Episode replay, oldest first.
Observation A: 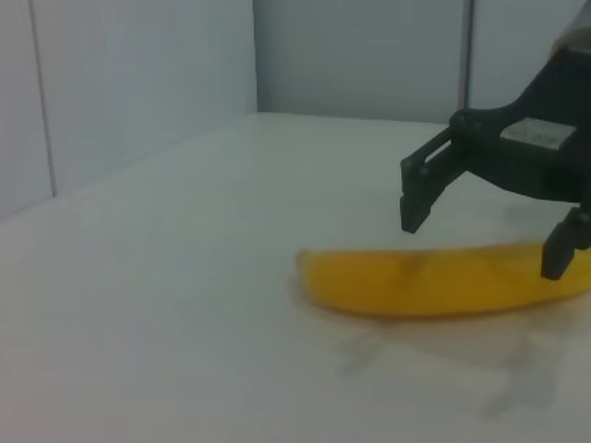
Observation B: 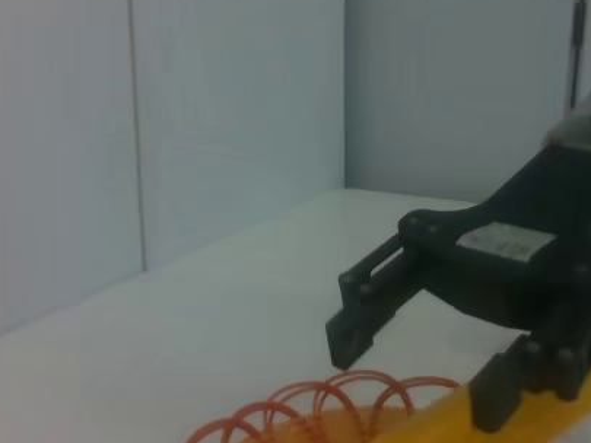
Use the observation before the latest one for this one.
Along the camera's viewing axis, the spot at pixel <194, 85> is 915 millimeters out.
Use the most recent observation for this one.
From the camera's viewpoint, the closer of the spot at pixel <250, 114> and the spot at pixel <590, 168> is the spot at pixel <590, 168>.
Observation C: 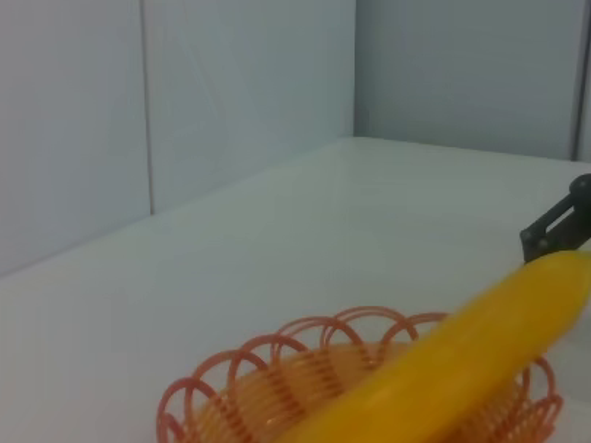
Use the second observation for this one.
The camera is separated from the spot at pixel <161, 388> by 526 millimeters.
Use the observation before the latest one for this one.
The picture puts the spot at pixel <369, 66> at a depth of 1011 millimeters.
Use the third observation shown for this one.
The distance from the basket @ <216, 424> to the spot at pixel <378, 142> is 676 millimeters.
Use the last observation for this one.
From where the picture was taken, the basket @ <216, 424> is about 353 millimeters away.
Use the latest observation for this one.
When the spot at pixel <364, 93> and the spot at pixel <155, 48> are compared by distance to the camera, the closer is the spot at pixel <155, 48>.
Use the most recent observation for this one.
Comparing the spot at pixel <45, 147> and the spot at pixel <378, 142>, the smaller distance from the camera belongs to the spot at pixel <45, 147>.
